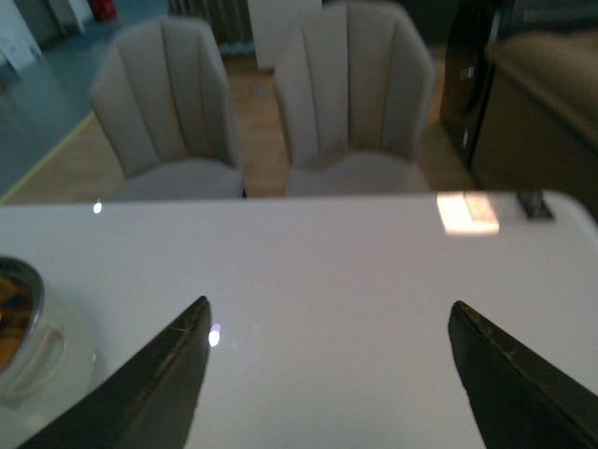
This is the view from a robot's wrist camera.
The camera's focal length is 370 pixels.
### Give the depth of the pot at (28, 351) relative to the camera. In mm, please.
About 354 millimetres from the camera.

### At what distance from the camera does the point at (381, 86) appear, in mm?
I'd estimate 1080 millimetres.

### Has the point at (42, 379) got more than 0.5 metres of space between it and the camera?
No.

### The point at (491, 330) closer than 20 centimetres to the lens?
Yes.

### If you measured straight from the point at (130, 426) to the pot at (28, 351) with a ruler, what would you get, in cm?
It comes to 38.4 centimetres.

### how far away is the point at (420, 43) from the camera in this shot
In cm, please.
Its depth is about 100.9 centimetres.

